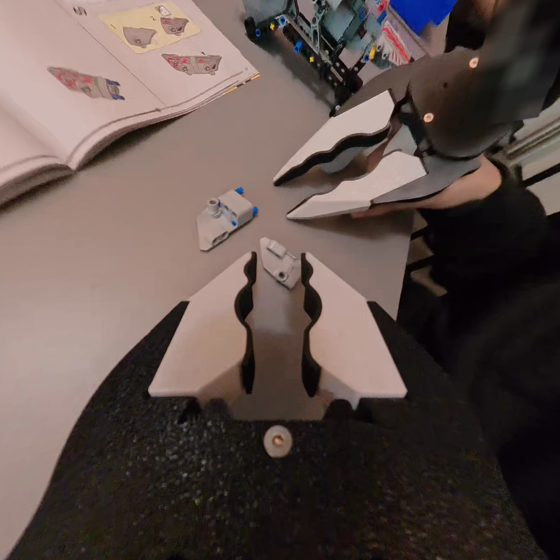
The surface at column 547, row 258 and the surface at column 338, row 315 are 0.29 m apart.
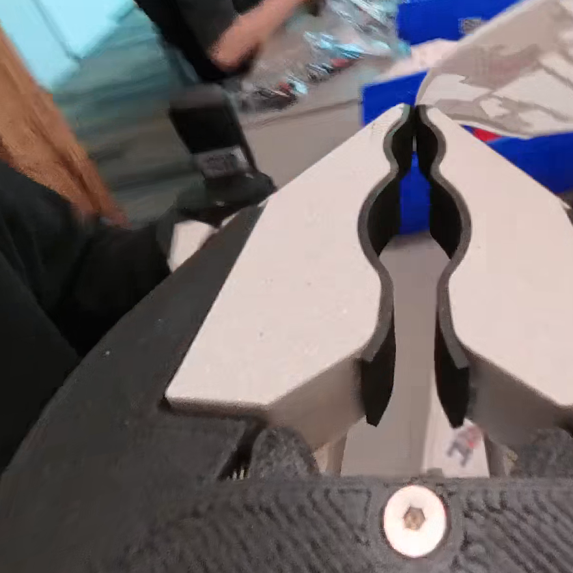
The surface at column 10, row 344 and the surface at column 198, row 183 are 0.22 m apart.
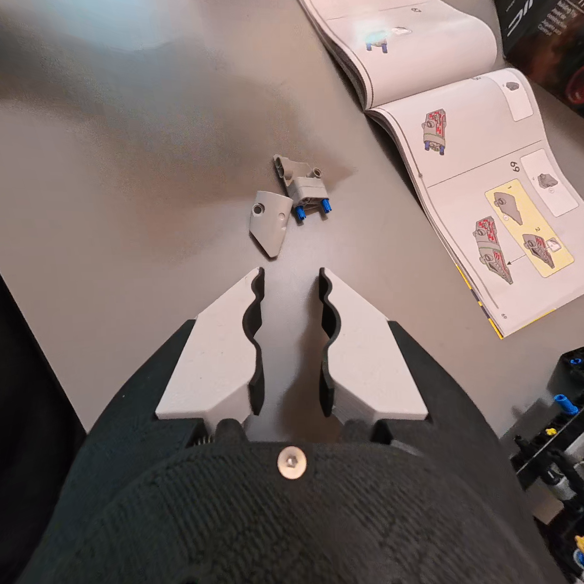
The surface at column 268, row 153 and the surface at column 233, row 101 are 0.05 m apart.
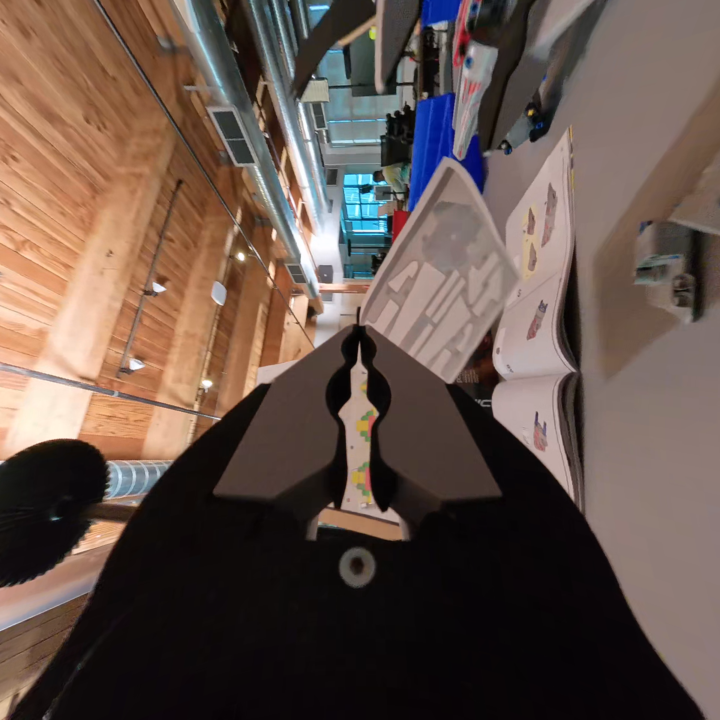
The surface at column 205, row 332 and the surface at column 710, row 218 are 4.06 m apart.
